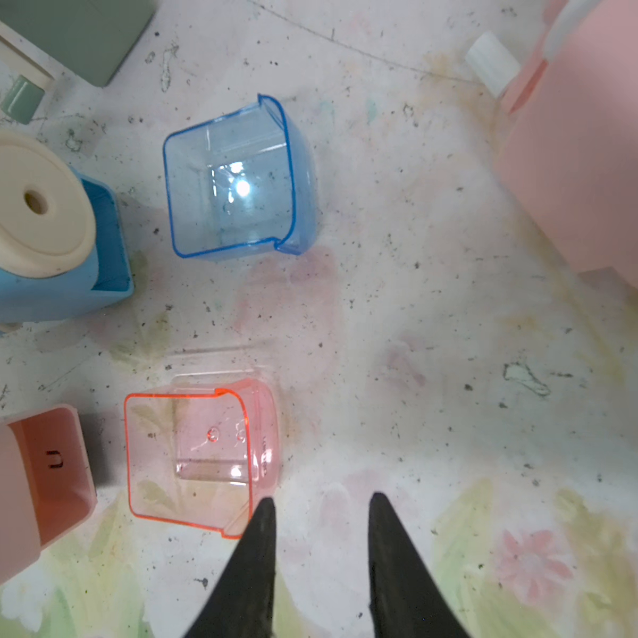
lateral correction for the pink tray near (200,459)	Left
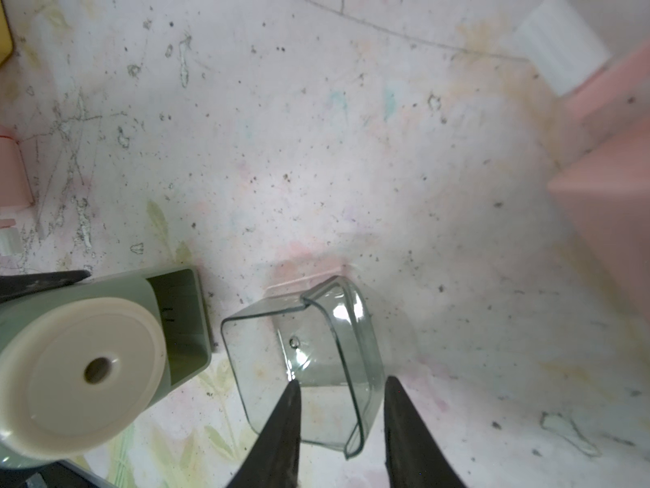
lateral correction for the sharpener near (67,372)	Left
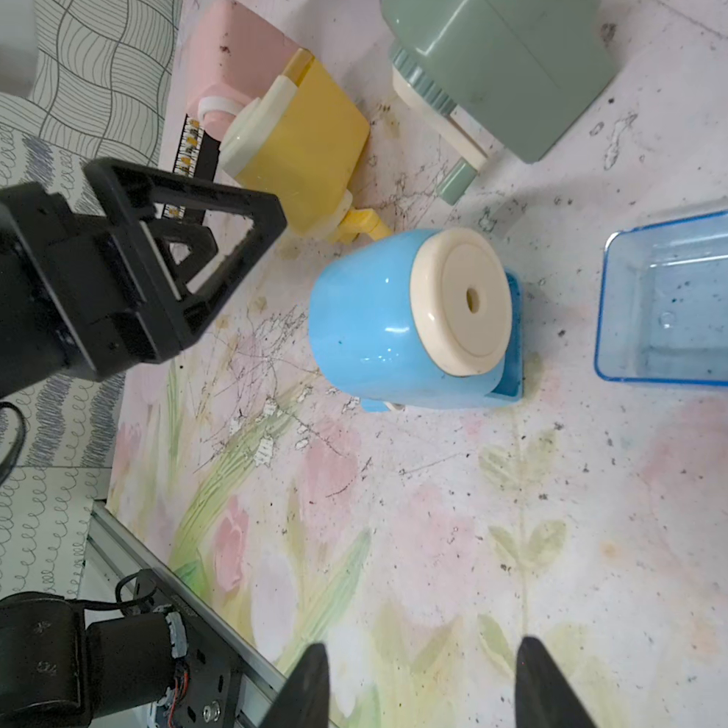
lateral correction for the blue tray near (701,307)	Right
